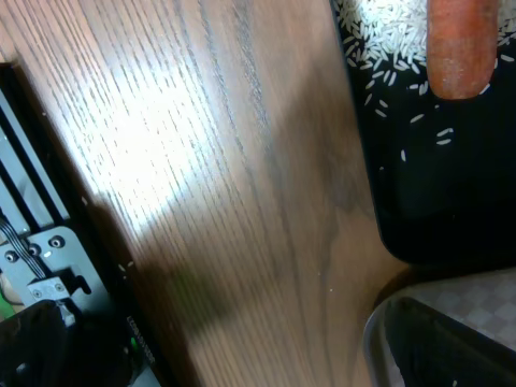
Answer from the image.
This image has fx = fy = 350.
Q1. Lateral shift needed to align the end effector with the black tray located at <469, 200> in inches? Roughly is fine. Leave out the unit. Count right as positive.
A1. +6

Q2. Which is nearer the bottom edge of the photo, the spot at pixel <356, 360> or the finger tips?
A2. the spot at pixel <356, 360>

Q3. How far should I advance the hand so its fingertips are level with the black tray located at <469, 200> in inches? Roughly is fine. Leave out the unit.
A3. 4

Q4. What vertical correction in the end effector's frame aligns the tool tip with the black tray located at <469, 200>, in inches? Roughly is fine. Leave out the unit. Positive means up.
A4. -1

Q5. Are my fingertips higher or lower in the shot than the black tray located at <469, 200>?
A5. lower

